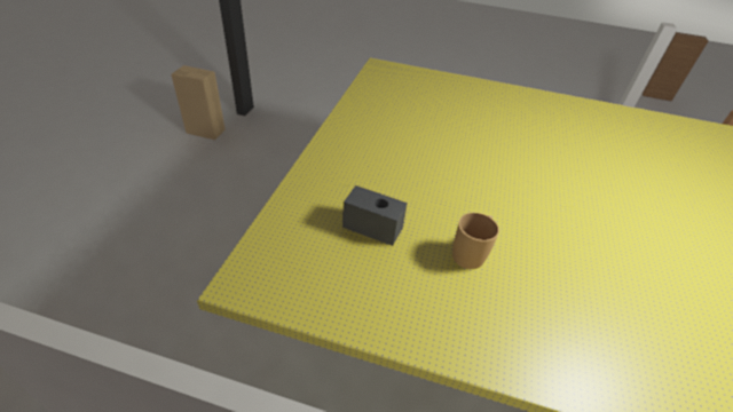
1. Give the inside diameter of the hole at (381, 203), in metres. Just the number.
0.03
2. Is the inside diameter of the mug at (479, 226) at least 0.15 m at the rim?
no
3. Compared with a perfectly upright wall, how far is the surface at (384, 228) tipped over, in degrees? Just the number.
0
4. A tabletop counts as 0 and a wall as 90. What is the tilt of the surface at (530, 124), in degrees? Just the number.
0
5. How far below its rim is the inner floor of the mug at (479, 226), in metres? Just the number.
0.09
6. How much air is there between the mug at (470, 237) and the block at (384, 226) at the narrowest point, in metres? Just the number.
0.11
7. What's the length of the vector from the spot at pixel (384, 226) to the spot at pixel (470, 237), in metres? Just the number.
0.17
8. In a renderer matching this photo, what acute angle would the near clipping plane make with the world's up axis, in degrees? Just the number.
43
